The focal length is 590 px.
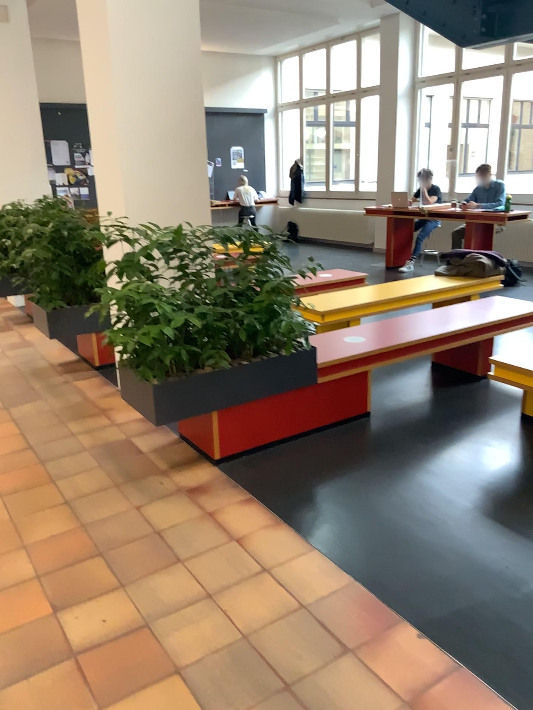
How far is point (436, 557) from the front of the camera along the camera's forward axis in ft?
7.73

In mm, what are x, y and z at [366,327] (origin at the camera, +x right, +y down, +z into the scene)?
(685, -135, 4008)

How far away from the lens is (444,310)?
4.52 meters

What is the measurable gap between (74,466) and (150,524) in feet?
2.49

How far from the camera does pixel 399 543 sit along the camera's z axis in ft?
8.02

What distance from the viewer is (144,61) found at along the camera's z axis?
3.44 metres

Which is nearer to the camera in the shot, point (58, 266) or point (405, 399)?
point (405, 399)

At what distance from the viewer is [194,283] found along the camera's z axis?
303cm

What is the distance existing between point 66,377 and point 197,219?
1.62 metres

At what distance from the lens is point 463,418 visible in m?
3.64

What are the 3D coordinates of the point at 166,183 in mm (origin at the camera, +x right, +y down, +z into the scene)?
(-611, -1016, 3662)

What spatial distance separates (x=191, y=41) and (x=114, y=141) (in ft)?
2.50

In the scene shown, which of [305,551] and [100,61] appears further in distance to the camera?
[100,61]

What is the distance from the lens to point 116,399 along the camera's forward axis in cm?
397

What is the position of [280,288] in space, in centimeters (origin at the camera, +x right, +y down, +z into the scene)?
(8, -31, 311)

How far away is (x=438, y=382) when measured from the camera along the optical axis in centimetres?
428

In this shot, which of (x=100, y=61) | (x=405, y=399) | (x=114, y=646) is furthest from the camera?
(x=405, y=399)

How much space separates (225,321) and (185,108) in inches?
59.0

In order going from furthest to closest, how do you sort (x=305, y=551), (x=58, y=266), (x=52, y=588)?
(x=58, y=266) > (x=305, y=551) > (x=52, y=588)

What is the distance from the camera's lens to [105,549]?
8.05 feet

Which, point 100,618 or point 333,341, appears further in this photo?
point 333,341

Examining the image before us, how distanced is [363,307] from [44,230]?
8.14 feet

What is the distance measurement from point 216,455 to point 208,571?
0.95 m
